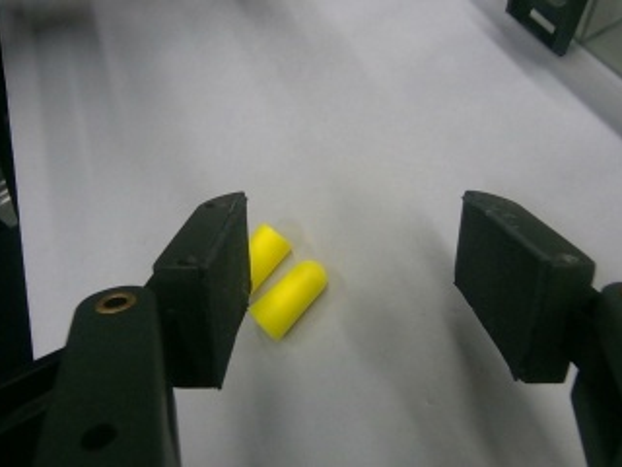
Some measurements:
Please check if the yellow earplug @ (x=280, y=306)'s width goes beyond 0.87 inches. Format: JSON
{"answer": false}

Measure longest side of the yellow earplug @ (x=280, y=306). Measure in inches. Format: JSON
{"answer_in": 0.9}

